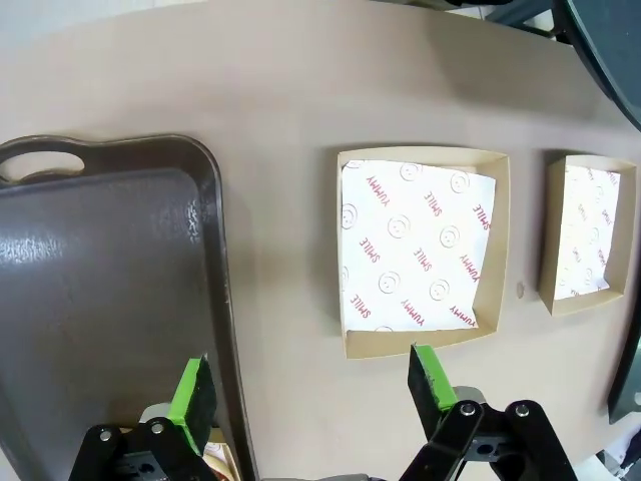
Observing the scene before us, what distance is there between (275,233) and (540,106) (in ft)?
0.847

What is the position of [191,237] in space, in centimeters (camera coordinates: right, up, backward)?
(-9.0, 0.5, -24.3)

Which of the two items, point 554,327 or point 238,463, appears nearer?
point 238,463

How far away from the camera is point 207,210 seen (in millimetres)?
238

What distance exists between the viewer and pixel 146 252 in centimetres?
23.9

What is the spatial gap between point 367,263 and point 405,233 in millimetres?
37

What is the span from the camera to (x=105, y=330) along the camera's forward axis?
24.4 centimetres

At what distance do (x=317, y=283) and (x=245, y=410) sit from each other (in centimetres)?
11.9

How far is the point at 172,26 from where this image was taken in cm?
21.3

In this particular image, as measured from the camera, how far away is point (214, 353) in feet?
0.857

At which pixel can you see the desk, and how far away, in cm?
(281, 79), 23.4 cm

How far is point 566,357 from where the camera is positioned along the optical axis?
1.102 feet

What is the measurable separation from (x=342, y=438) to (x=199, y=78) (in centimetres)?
32.1

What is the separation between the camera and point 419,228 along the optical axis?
0.890 feet

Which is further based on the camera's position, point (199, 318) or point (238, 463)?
point (238, 463)

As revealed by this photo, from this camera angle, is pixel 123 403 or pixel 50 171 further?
pixel 123 403

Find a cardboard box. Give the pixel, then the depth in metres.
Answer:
(422, 251), 0.275 metres

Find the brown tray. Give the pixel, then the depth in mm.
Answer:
[101,302], 240 mm

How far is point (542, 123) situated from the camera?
0.272 m

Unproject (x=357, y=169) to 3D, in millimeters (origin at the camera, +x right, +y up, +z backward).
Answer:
(26, 54, -254)
